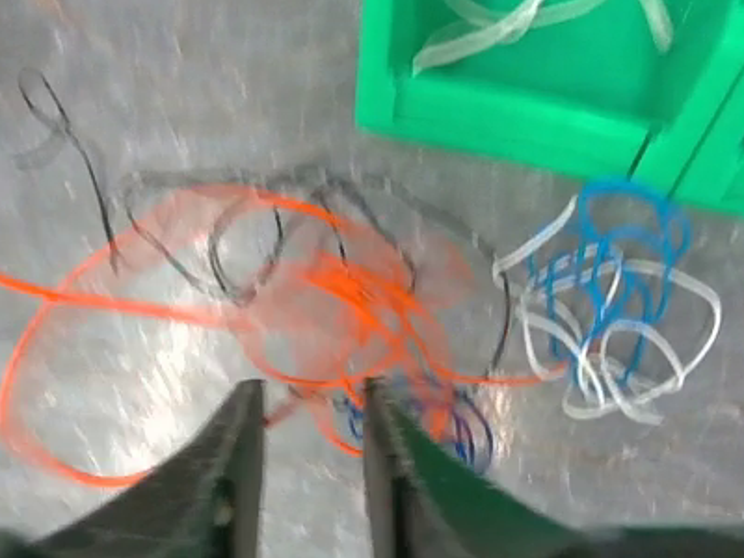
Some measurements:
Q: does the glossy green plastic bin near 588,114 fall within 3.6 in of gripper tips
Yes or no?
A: no
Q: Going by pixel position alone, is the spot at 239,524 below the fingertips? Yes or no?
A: yes
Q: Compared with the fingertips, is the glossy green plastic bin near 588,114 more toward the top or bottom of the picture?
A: top
